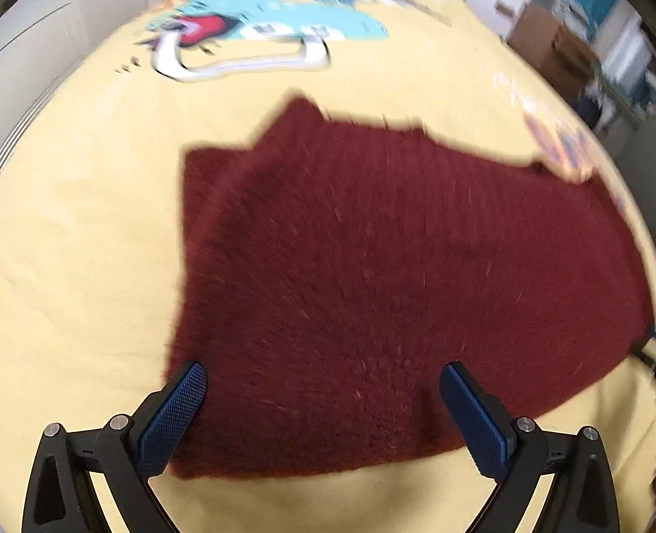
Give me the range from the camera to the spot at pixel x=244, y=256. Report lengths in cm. 14.8
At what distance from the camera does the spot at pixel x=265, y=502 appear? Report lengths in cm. 10.3
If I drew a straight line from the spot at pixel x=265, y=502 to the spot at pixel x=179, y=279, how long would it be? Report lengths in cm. 14.2
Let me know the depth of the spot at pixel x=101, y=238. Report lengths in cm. 16.2
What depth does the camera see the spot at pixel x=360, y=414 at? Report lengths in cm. 12.6
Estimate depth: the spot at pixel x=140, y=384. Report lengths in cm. 13.1
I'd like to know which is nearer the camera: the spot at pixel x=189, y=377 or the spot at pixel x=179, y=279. spot at pixel x=189, y=377
